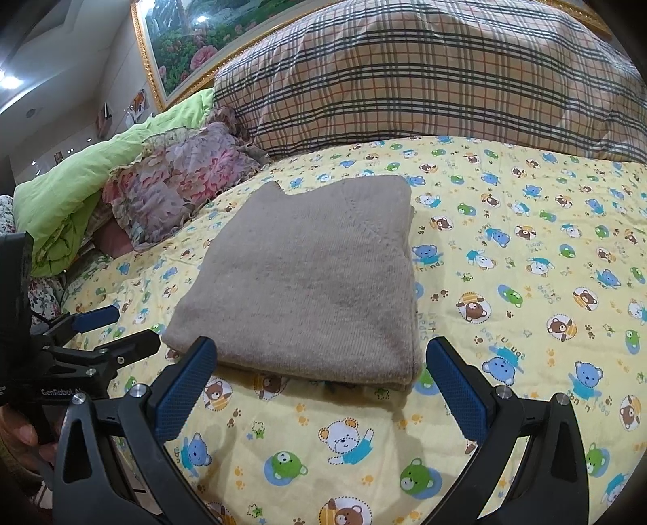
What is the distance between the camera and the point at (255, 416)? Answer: ~15.4 cm
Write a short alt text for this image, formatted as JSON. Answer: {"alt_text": "Black gripper jaws in front of a folded knit garment on a bed with a cartoon animal sheet, with pillows behind."}
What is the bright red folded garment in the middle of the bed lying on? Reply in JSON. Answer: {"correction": "The folded garment is greyish brown, not bright red.", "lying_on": "a pale yellow sheet with cartoon animals"}
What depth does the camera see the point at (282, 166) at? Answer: ~57.1 cm
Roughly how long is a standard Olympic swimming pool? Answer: 50 metres
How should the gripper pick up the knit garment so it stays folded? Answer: Grip all layers together, lift gently
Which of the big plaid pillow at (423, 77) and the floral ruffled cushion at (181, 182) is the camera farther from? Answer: the floral ruffled cushion
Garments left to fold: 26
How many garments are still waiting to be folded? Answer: There are 26 garments still left to fold.
